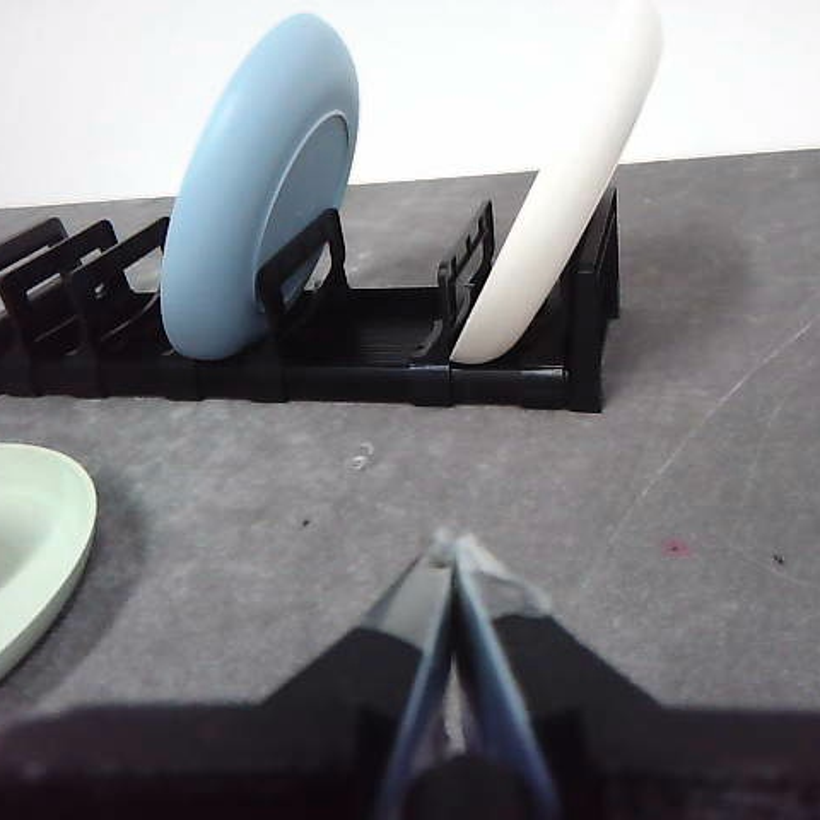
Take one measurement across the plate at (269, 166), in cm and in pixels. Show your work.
True span ~ 18.0 cm
Edges: (179, 351), (338, 35)
Span in the image = sqrt((338 - 179)**2 + (351 - 35)**2) = 354 px
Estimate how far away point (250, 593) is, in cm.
31.2
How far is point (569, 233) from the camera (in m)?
0.315
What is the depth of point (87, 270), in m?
0.447
